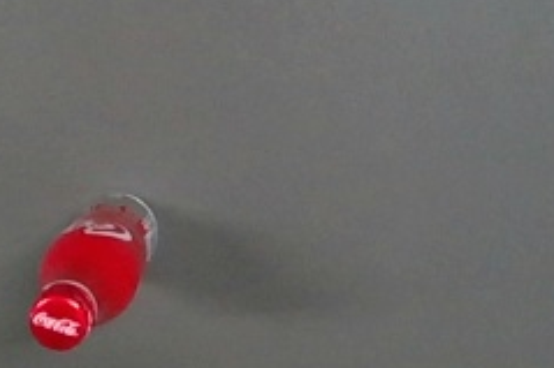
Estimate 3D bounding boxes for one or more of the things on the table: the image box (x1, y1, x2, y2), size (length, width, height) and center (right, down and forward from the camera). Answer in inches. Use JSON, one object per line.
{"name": "red coca-cola bottle", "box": [30, 194, 158, 352], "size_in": [1.8, 1.6, 7.5], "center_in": [-3.7, 1.5, 19.1]}

